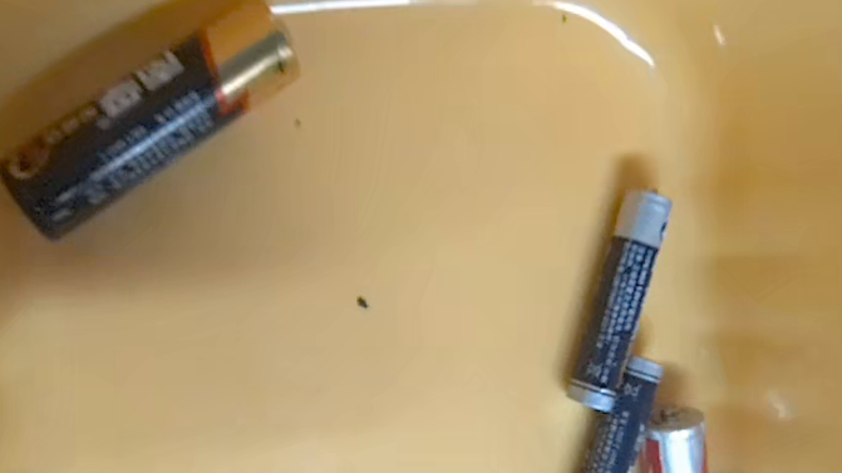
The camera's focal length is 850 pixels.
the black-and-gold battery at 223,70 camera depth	13.4 centimetres.
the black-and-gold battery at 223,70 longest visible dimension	4.8 centimetres.
